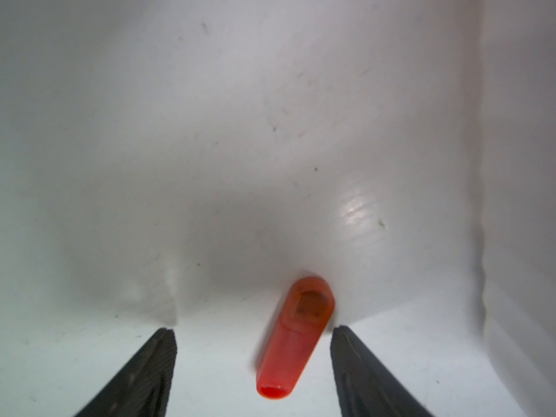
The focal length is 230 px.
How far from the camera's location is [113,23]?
57mm

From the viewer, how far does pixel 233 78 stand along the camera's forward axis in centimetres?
6.3

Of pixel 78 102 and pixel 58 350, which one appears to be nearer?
pixel 78 102

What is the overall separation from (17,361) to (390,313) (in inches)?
7.14

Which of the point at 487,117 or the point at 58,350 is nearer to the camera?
the point at 487,117

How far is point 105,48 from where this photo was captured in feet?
0.192

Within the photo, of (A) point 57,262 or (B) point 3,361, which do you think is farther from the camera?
(B) point 3,361

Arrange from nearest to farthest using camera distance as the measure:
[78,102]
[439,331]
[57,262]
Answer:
[78,102] < [57,262] < [439,331]

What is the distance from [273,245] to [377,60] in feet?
0.198

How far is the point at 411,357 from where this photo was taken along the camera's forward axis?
0.366 feet

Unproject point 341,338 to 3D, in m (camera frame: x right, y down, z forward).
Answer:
(0.023, 0.045, 0.090)

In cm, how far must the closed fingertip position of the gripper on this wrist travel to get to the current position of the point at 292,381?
2.7

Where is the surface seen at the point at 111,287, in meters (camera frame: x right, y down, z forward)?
(-0.069, 0.031, 0.091)

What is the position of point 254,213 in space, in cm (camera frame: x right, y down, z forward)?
(-0.8, 0.2, 8.0)

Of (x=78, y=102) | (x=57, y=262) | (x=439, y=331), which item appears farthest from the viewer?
(x=439, y=331)

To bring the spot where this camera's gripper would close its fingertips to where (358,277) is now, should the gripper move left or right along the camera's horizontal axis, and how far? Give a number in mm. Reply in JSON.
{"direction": "right", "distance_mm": 39}

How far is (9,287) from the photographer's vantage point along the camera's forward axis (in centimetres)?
8.9

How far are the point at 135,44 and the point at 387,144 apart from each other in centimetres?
7.5

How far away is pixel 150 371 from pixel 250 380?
6.1cm

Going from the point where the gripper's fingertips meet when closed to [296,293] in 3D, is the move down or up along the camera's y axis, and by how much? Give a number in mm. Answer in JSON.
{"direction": "up", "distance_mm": 19}

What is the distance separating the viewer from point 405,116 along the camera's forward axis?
2.70 inches

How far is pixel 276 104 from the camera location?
6.6 centimetres

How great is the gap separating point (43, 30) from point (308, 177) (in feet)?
0.271

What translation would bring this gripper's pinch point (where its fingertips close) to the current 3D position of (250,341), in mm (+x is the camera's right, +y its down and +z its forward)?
(-4, 7, 10)

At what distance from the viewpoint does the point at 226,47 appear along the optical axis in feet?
0.195

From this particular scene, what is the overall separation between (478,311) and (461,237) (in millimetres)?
37

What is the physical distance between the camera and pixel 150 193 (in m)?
0.076
